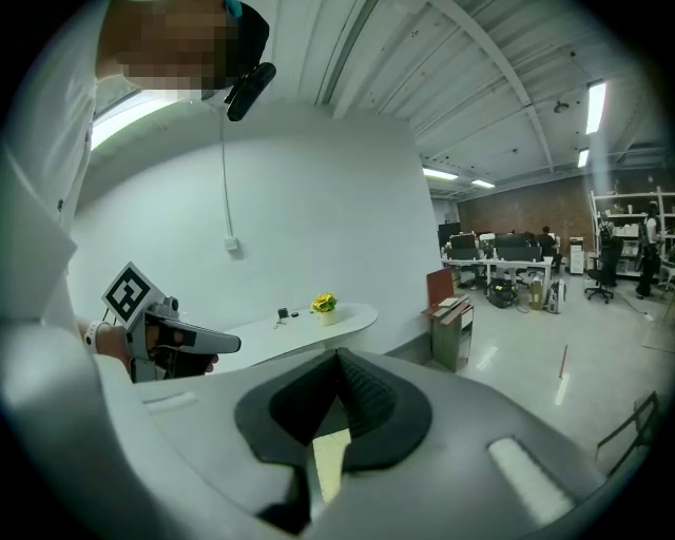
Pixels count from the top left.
Question: Of the two, the white wall seen at column 316, row 212 and the spot at column 430, row 185, which is closest to the camera?
Answer: the white wall seen at column 316, row 212

Question: Report the depth value at the spot at column 201, row 293. I need it in meters.
Answer: roughly 0.94 m

Question: Is it the spot at column 388, row 335 or the spot at column 233, row 289 that's closer to the camera?
Answer: the spot at column 233, row 289

Question: Has the spot at column 417, row 288 got more than 3 m of space between it and the camera? Write 1 for yes and 0 for no.
Answer: 0

Question: How much distance separates the camera from the spot at column 441, row 219? I need it in meters.
Answer: roughly 4.63 m

Question: Quick one: depth of the spot at column 374, row 208? I need it in meters.
Answer: roughly 1.33 m

